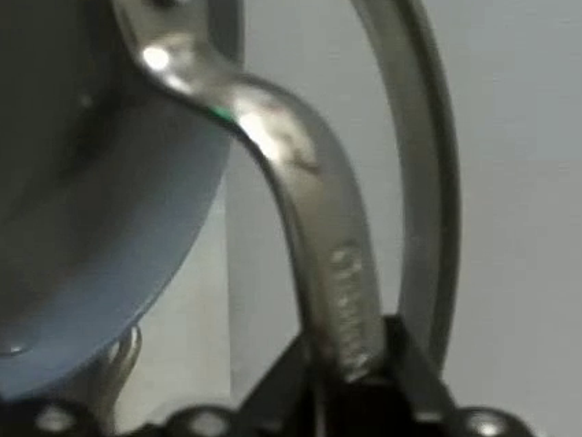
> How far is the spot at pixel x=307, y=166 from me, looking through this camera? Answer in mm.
Its depth is about 140 millimeters.
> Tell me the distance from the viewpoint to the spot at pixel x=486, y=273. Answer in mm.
About 438 millimeters.
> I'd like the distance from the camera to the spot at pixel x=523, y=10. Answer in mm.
Roughly 403 millimeters from the viewpoint.
